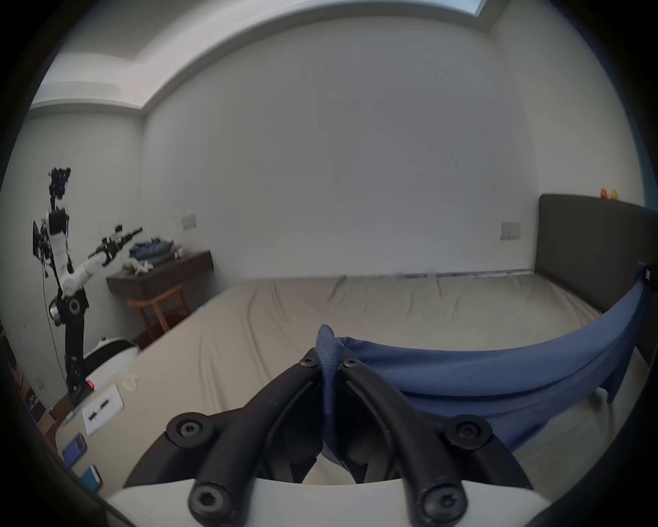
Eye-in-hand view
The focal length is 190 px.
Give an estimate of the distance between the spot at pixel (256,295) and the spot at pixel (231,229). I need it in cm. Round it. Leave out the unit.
51
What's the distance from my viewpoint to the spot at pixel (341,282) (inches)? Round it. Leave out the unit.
41
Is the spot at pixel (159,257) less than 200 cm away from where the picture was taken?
Yes
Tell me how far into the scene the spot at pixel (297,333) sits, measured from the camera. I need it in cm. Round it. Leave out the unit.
65
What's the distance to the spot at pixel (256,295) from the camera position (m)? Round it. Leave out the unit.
0.99
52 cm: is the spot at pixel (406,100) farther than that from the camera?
Yes
